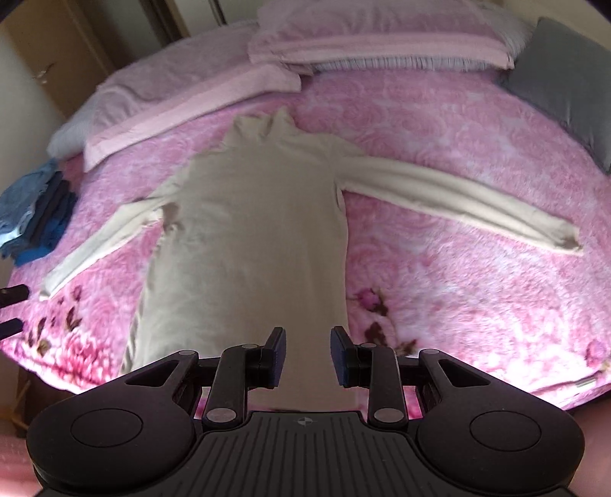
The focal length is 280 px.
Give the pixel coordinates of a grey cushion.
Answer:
(565, 73)

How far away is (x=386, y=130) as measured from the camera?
538mm

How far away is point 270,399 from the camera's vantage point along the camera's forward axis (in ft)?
1.167

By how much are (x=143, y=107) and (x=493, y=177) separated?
0.931 meters

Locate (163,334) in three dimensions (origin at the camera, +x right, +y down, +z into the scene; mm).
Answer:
(-238, 119, 431)

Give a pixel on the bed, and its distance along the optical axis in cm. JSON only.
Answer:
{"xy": [439, 268], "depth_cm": 39.2}

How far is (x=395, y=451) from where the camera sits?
4.4cm

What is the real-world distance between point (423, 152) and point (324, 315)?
37.9 cm

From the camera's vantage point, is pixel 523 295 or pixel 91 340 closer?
pixel 523 295

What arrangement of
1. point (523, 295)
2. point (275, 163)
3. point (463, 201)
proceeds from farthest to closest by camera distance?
point (275, 163), point (463, 201), point (523, 295)

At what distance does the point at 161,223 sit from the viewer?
55.6 centimetres

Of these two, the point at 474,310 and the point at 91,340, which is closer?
the point at 474,310

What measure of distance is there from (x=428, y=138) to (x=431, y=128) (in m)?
0.041

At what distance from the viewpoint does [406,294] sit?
1.270 ft

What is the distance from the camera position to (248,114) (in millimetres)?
659

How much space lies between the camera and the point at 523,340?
1.020 feet

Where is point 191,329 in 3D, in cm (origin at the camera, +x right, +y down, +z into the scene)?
(-18.0, 10.4, 42.4)

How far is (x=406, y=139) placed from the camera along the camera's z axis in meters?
0.517

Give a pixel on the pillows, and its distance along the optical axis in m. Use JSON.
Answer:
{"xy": [374, 42], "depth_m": 0.532}

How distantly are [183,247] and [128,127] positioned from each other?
1.756 feet
